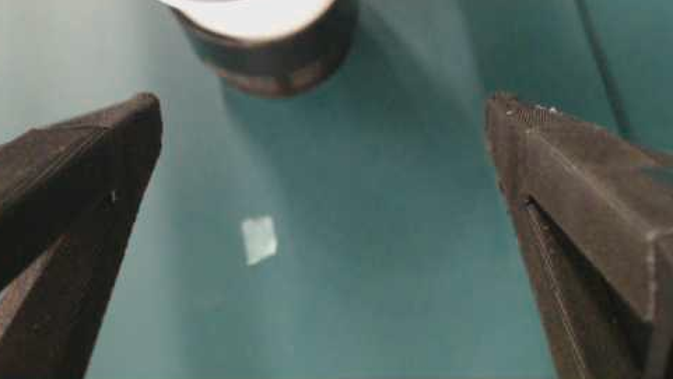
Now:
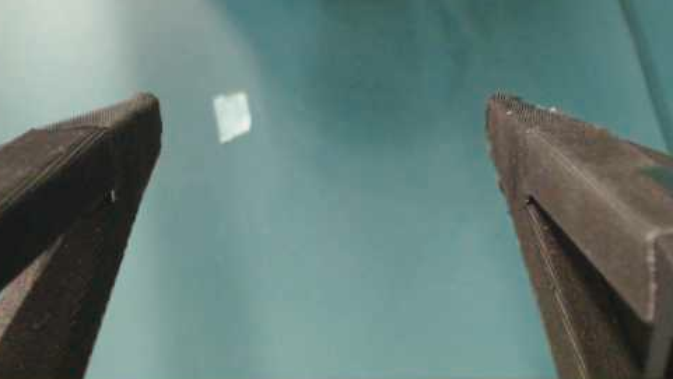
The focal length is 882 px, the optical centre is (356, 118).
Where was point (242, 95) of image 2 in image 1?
[269, 218]
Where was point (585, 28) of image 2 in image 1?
hidden
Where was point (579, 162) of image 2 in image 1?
on the gripper
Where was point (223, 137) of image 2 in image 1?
[250, 261]
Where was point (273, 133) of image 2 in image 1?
[296, 256]
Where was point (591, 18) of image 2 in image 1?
hidden
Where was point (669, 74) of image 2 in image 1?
hidden
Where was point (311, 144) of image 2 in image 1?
[331, 267]
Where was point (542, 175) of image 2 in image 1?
on the gripper
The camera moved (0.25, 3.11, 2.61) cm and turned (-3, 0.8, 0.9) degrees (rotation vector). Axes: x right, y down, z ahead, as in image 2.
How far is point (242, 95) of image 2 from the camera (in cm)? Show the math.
Match in image 1: (269, 218)
Lens distortion: small
Corrected for the turn = (269, 218) rotated by (3, -0.8, -0.9) degrees = (258, 173)
Disparity in y = 173 - 95 = 78 px
Pixels from centre = 173 - 118 = 55 px
Depth = (focal length * move down - pixels from centre * move ahead) / disparity = (882 * 3.11 - 55 * 2.61) / 78 = (2743.02 - 143.55) / 78 = 2599.47 / 78 = 33.3 cm
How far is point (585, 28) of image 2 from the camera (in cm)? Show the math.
Match in image 1: hidden, so can't triangulate
Depth by eye ~ 32.6 cm
